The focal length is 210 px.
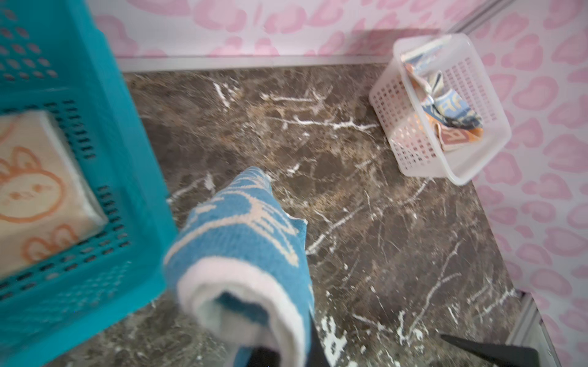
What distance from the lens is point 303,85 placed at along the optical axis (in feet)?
1.27

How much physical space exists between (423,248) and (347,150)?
261mm

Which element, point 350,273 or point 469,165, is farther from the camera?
point 469,165

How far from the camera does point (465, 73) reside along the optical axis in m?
0.53

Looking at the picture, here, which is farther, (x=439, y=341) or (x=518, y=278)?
(x=518, y=278)

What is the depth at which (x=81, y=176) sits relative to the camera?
0.21 metres

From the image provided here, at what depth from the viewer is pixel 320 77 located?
411mm

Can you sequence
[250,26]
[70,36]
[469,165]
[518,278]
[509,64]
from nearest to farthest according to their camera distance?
1. [70,36]
2. [250,26]
3. [469,165]
4. [509,64]
5. [518,278]

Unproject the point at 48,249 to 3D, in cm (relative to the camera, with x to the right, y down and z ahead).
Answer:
(-21.4, 5.6, 18.5)

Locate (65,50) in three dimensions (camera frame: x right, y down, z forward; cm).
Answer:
(-21.5, -12.2, 20.1)

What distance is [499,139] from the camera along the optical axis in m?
0.49

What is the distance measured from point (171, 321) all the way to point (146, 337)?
0.03 meters

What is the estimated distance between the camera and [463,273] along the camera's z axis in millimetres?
481

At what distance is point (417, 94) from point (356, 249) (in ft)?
0.88

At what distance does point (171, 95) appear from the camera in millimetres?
283

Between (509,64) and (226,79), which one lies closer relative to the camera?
(226,79)

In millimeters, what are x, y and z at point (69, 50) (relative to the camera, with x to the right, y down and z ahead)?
(-210, -121, 200)

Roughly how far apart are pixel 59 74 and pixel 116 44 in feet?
0.25

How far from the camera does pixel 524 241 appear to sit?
0.59 m

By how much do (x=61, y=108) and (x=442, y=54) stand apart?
733mm

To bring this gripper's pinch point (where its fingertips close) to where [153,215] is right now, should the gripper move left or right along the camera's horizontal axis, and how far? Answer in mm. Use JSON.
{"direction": "left", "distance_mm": 99}

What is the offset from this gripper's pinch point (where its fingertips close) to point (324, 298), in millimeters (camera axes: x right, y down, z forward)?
(61, 116, 223)

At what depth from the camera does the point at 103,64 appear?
0.535 feet

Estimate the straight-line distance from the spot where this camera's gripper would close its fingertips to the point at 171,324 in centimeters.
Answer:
21.1

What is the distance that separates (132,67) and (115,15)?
54 millimetres

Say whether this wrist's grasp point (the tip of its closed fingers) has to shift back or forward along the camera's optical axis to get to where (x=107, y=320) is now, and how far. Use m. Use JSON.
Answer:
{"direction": "forward", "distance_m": 0.039}

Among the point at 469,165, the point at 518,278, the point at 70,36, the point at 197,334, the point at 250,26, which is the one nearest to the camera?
the point at 70,36
